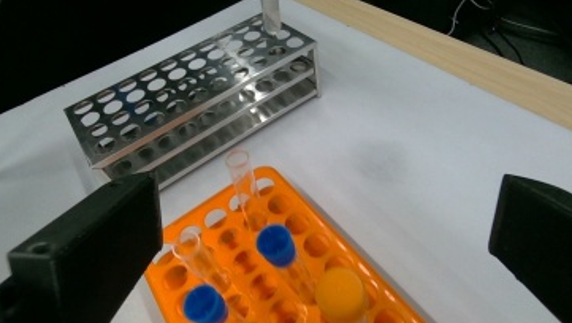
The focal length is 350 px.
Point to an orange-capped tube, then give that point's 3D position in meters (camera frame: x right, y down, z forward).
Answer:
[341,293], at (0.022, 0.052, 0.136)

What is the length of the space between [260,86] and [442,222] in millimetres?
219

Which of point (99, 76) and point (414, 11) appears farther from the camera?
point (414, 11)

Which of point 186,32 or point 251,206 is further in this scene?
point 186,32

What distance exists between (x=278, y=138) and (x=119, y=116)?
0.518ft

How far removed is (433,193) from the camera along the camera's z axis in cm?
30.6

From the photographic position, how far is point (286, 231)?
6.13 inches

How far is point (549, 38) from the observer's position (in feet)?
4.84

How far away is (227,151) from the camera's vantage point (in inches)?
14.71

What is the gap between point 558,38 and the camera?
145.8 cm

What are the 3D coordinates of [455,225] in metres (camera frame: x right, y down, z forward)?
(0.141, 0.053, 0.285)

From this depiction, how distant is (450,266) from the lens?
10.42 inches

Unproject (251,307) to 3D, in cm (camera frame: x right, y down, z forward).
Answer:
(-2.2, 9.3, 21.9)

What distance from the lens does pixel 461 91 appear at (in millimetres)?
384

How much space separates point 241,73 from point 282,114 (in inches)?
3.07

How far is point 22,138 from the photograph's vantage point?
0.43m

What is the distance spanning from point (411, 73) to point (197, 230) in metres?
0.31
